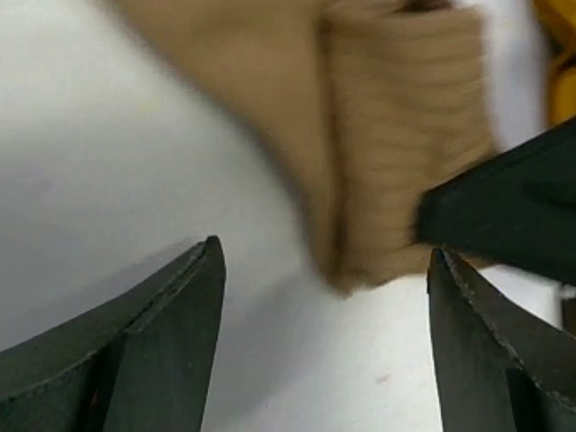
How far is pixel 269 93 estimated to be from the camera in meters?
0.176

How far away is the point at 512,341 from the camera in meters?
0.089

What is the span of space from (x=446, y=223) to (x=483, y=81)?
4.2cm

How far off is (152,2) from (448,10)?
0.254ft

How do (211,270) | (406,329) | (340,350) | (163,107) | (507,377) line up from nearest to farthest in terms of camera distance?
(507,377), (211,270), (163,107), (340,350), (406,329)

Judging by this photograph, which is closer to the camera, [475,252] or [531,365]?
[531,365]

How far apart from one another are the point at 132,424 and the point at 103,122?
0.268 ft

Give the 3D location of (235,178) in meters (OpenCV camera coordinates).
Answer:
(-0.014, -0.010, 0.180)

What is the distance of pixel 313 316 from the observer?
0.642 ft

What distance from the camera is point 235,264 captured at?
7.01 inches

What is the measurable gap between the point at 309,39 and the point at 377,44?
2.2 cm

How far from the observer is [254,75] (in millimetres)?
174

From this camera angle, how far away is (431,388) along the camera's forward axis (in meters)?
0.230

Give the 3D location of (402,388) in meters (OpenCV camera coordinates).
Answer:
(0.038, 0.057, 0.220)

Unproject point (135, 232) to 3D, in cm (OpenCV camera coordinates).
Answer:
(-3.5, 0.4, 16.0)

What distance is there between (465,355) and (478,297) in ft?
0.034

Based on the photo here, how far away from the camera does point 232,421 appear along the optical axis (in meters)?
0.175

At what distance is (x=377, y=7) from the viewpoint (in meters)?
0.179

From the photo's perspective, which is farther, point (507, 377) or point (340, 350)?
point (340, 350)

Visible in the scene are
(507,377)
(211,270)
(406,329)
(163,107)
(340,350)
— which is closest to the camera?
(507,377)

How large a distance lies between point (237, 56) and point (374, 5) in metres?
0.042

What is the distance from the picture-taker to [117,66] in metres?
0.158
